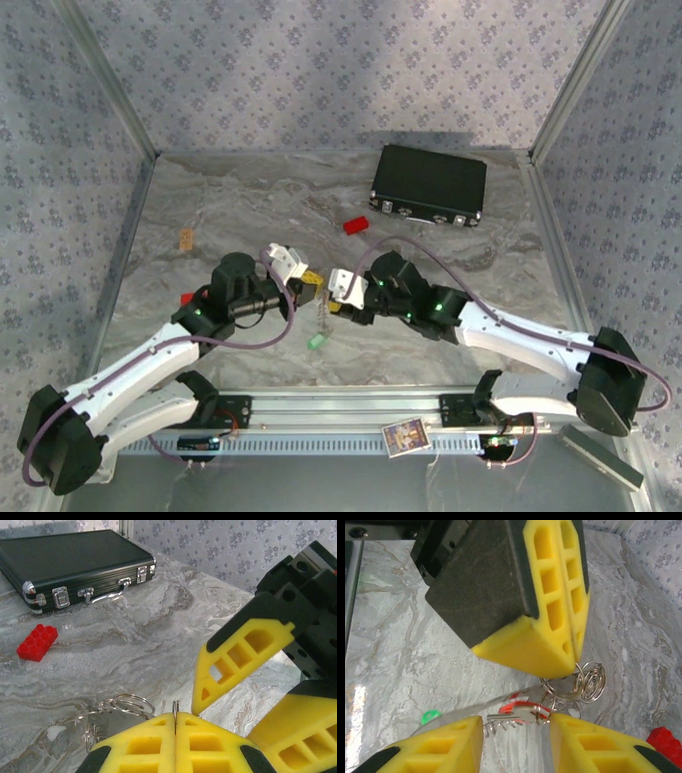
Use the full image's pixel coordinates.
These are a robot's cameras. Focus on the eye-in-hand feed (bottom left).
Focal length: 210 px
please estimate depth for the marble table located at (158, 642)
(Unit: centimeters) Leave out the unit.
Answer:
40.8
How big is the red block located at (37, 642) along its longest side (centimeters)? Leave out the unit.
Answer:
6.6
